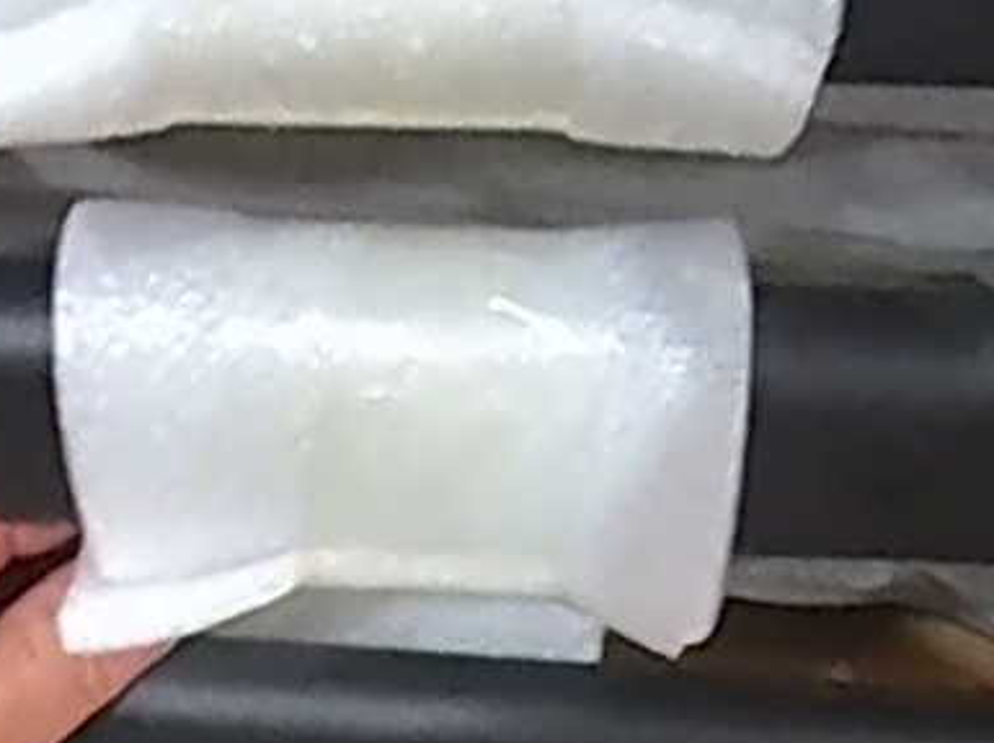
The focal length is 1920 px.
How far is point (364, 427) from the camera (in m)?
0.215
